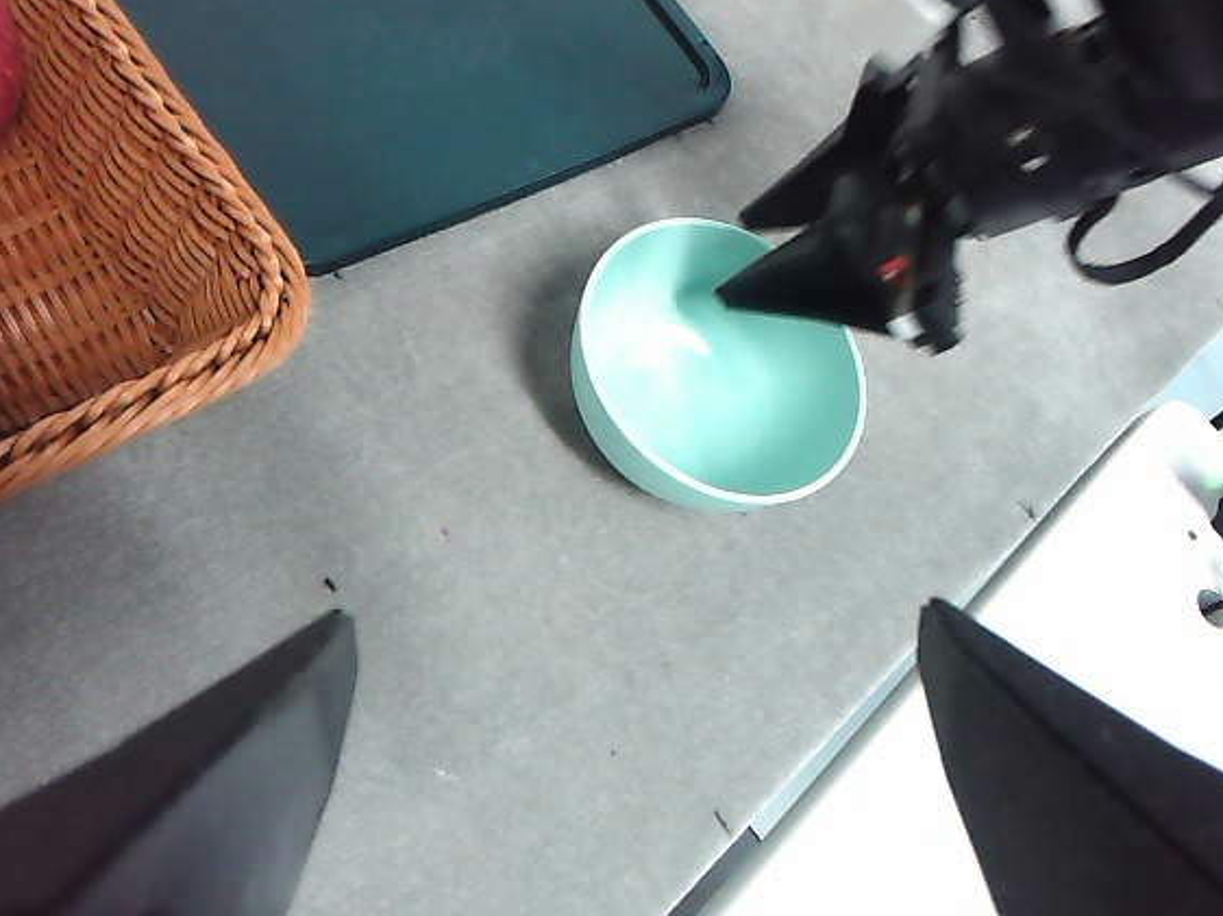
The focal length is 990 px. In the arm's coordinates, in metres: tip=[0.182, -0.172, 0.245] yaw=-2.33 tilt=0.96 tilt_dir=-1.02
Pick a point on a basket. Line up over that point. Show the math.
Basket: at (105, 288)
Spot straight below the gripper: (395, 864)
Offset right in the image ≈ -0.122 m
Offset up in the image ≈ 0.171 m
Image right, in the arm's axes = (cos(yaw), sin(yaw)) = (cos(-2.33), sin(-2.33)) = (-0.688, -0.725)
Image up, in the arm's axes = (-sin(yaw), cos(yaw)) = (0.725, -0.688)
Move = offset right · image right + offset up · image up = -0.122 · (-0.688, -0.725) + 0.171 · (0.725, -0.688) = (0.208, -0.029) m
Goal = tip + move = (0.182, -0.172) + (0.208, -0.029) = (0.390, -0.201) m
Distance to move = √(0.208² + (-0.029)²) = 0.210 m
Already lined up (within 0.02 m)? 0.210 ≥ 0.02, so no
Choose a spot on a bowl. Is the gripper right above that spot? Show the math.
Bowl: at (680, 397)
Spot straight below the gripper: (395, 864)
Offset right in the image ≈ 0.096 m
Offset up in the image ≈ 0.184 m
Image right, in the arm's axes = (cos(yaw), sin(yaw)) = (cos(-2.33), sin(-2.33)) = (-0.688, -0.725)
Image up, in the arm's axes = (-sin(yaw), cos(yaw)) = (0.725, -0.688)
Move = offset right · image right + offset up · image up = 0.096 · (-0.688, -0.725) + 0.184 · (0.725, -0.688) = (0.067, -0.196) m
Goal = tip + move = (0.182, -0.172) + (0.067, -0.196) = (0.249, -0.368) m
Distance to move = √(0.067² + (-0.196)²) = 0.207 m
Lined up (within 0.02 m)? 0.207 ≥ 0.02, so no
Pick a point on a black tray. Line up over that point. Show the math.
Black tray: at (410, 55)
Spot straight below the gripper: (395, 864)
Offset right in the image ≈ -0.038 m
Offset up in the image ≈ 0.323 m
Image right, in the arm's axes = (cos(yaw), sin(yaw)) = (cos(-2.33), sin(-2.33)) = (-0.688, -0.725)
Image up, in the arm's axes = (-sin(yaw), cos(yaw)) = (0.725, -0.688)
Move = offset right · image right + offset up · image up = -0.038 · (-0.688, -0.725) + 0.323 · (0.725, -0.688) = (0.260, -0.195) m
Goal = tip + move = (0.182, -0.172) + (0.260, -0.195) = (0.442, -0.367) m
Distance to move = √(0.260² + (-0.195)²) = 0.325 m
Already lined up (within 0.02 m)? 0.325 ≥ 0.02, so no
